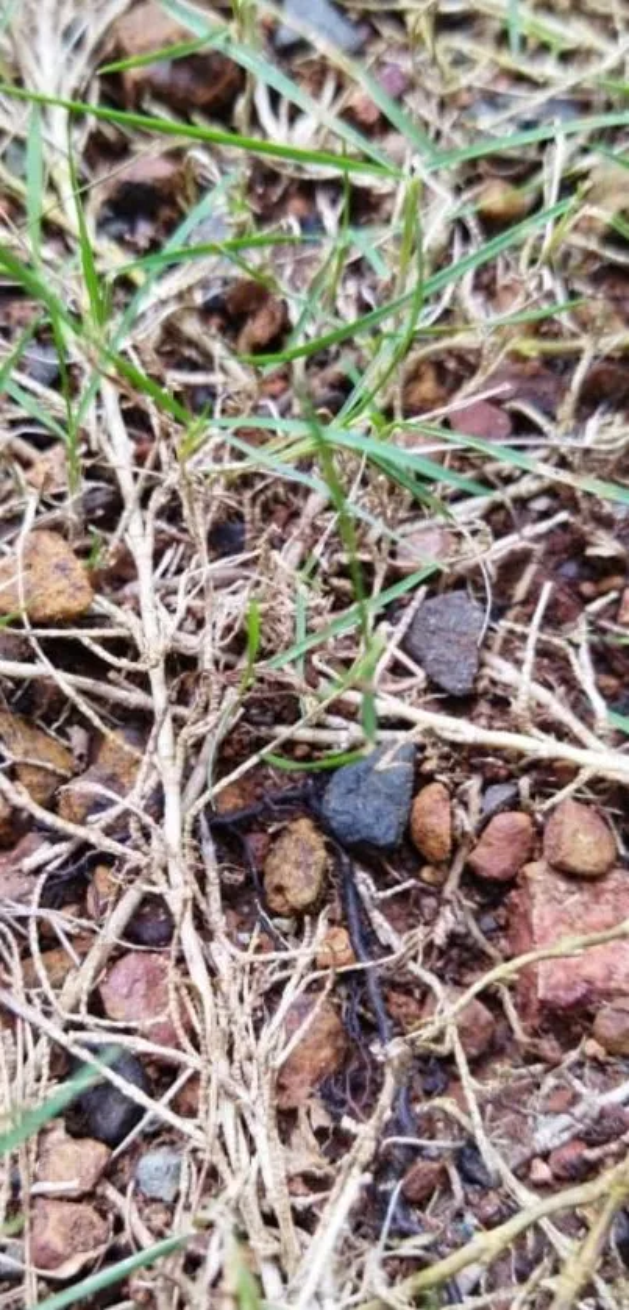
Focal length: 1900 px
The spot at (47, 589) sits 0.32 m from the camera.
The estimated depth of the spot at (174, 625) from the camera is 0.32 m.
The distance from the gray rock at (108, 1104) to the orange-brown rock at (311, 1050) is 0.03 m.
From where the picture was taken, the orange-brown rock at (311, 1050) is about 0.29 m away.
